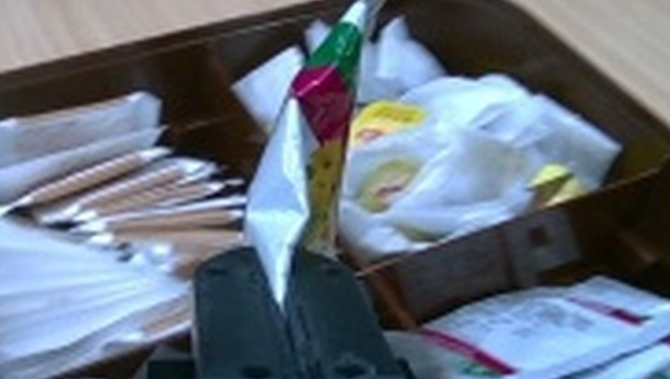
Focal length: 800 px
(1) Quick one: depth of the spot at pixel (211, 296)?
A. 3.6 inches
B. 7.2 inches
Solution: A. 3.6 inches
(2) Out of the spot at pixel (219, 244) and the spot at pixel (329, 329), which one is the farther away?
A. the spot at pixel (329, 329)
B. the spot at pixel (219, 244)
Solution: B. the spot at pixel (219, 244)
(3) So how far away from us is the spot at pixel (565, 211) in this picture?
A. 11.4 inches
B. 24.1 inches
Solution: A. 11.4 inches
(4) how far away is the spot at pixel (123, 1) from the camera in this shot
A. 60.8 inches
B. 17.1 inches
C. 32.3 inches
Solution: B. 17.1 inches
